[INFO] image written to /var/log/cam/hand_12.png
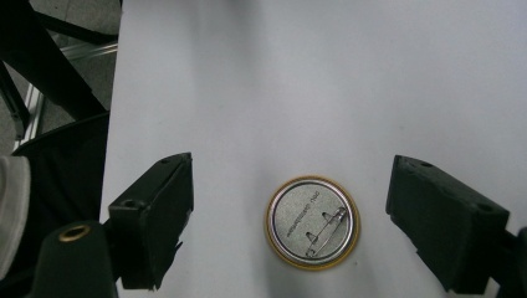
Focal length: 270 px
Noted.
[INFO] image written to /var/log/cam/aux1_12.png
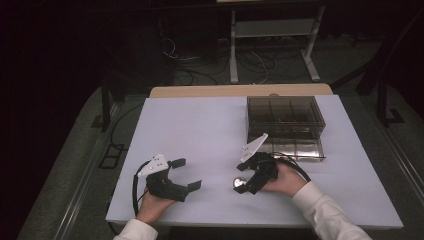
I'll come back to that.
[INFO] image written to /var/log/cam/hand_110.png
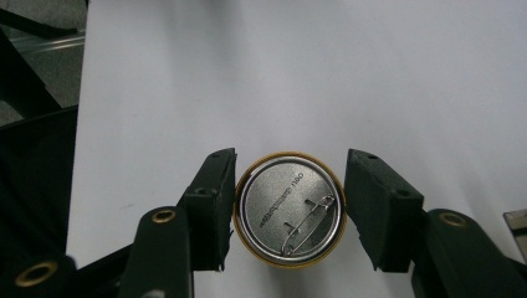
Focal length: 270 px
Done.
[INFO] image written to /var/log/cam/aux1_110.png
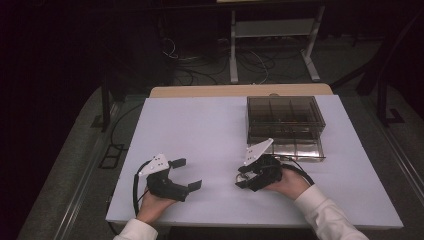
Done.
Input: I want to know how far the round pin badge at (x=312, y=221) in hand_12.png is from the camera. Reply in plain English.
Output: It's roughly 5.2 inches from the lens.
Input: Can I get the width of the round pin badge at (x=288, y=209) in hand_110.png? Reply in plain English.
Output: About 1.4 inches, judging by the image.
